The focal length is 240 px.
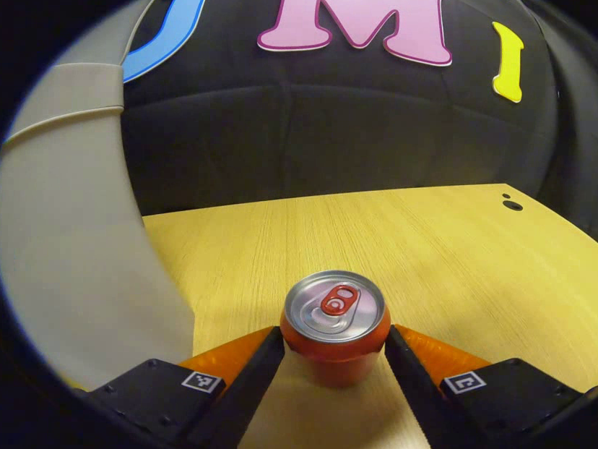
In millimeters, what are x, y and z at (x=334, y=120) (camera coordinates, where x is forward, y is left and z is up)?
(368, -57, 209)

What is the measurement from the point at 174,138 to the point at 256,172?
0.18 metres

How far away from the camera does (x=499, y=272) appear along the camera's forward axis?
0.780 feet

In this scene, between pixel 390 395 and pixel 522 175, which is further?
pixel 522 175

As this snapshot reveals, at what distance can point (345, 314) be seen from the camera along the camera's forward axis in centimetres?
11.4

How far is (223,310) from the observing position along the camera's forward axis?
254 mm

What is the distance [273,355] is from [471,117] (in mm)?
574

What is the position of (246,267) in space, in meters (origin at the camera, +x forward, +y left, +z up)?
(0.321, 0.076, -0.068)

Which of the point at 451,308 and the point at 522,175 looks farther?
the point at 522,175

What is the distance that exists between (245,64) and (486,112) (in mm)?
514

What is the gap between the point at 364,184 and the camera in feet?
1.57

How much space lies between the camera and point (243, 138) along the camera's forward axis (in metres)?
0.38

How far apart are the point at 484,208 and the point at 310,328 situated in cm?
49.9

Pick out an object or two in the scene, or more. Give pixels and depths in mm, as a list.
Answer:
- pop can (334,327): 109 mm

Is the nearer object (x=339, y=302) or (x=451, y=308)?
(x=339, y=302)

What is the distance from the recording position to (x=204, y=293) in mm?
281

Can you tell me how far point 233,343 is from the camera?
11.8 centimetres

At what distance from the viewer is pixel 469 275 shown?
0.25 m
